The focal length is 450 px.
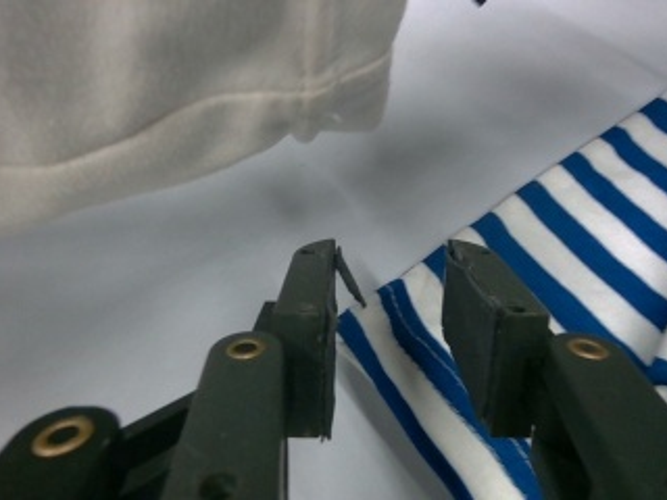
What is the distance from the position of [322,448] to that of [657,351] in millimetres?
86

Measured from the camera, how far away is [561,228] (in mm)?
130

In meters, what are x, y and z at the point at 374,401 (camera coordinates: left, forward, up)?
(-0.010, 0.112, -0.038)

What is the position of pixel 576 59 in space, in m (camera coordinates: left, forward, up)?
(-0.093, 0.167, 0.073)

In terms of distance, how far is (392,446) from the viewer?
106 millimetres

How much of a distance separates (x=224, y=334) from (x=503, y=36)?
15.6cm

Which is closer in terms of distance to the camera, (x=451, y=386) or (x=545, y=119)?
(x=451, y=386)

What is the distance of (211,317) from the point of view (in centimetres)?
13.0

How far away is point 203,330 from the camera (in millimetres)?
129

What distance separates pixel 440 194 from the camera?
0.14 metres

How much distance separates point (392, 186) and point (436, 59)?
0.07 metres

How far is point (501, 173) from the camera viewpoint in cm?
14.4

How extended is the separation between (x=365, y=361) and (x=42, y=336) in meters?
0.10

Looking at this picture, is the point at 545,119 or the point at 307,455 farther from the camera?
the point at 545,119

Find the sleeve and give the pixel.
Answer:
(124,86)

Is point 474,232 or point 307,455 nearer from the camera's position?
point 307,455

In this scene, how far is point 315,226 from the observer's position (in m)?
0.14

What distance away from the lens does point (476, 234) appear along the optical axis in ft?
0.44
